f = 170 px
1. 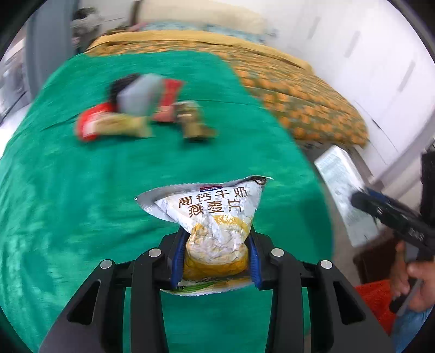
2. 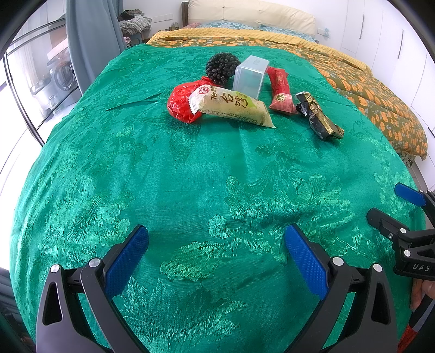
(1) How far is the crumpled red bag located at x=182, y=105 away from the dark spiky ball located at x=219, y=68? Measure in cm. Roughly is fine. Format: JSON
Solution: {"result_cm": 7}
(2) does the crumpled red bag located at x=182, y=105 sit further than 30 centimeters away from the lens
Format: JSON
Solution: {"result": false}
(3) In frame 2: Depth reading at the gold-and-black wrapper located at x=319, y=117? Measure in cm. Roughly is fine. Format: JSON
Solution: {"result_cm": 16}
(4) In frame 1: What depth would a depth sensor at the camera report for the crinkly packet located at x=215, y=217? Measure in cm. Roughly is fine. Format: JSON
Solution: {"result_cm": 9}
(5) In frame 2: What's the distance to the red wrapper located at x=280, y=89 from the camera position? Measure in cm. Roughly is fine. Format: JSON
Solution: {"result_cm": 19}
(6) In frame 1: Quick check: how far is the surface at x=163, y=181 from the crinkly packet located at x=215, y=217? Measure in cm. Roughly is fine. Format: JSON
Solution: {"result_cm": 12}
